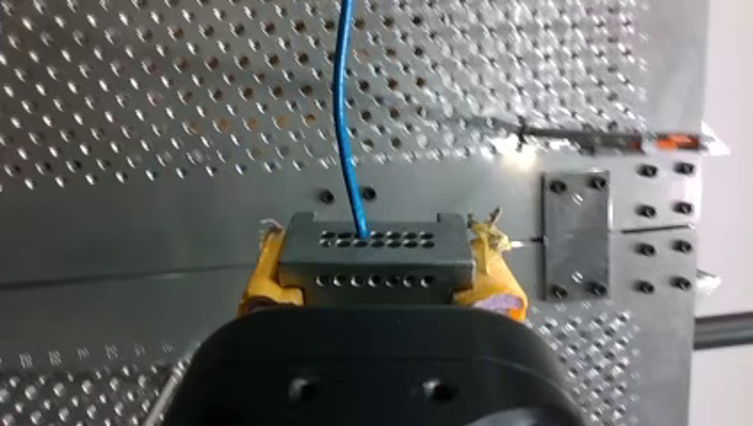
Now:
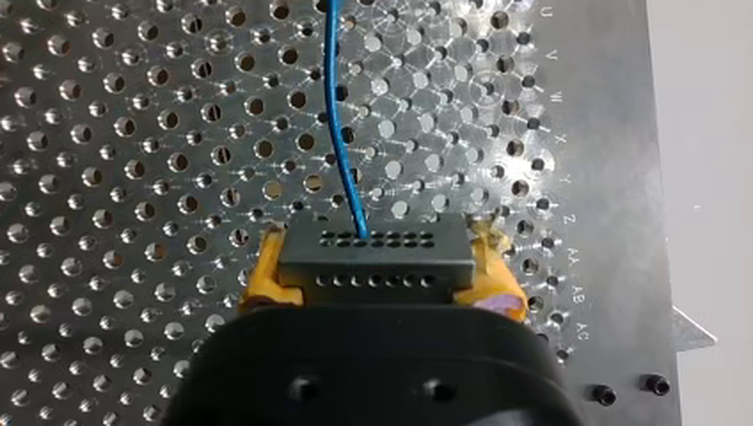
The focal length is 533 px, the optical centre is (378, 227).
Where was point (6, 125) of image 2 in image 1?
out of view
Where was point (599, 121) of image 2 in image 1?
out of view
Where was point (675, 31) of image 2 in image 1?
out of view
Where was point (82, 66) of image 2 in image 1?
out of view
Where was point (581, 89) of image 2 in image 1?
out of view
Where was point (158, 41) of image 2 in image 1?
out of view
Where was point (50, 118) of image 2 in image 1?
out of view
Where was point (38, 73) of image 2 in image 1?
out of view
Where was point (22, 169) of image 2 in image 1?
out of view
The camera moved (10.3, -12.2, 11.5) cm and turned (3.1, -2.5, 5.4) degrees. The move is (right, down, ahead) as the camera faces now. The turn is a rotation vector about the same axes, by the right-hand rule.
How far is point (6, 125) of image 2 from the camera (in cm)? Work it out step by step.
Same point in image 1: out of view, so can't triangulate
Depth by eye ≈ 25.6 cm
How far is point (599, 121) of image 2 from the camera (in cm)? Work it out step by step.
Same point in image 1: out of view, so can't triangulate
Depth by eye ≈ 27.4 cm
